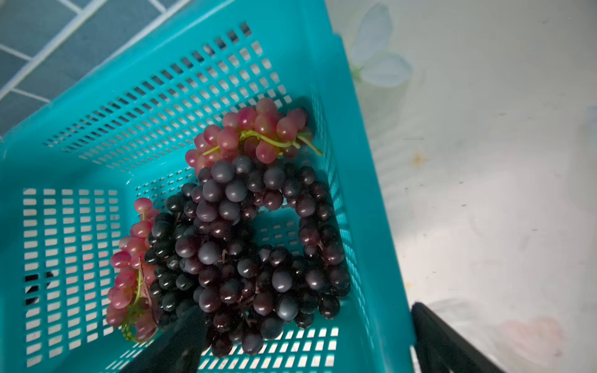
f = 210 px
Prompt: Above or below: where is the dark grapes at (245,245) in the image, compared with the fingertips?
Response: above

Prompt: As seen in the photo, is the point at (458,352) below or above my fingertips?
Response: below

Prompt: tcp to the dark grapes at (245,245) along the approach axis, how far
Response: roughly 0.093 meters

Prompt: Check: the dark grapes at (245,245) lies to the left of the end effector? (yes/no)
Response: yes

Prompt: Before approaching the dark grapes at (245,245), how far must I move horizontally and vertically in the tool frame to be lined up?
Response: left 0.052 meters, then down 0.044 meters

